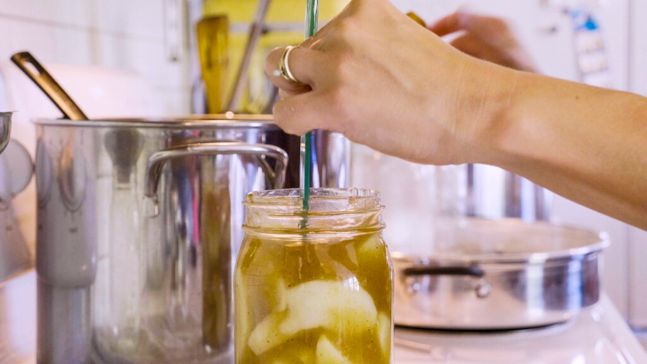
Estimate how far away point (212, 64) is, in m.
0.978
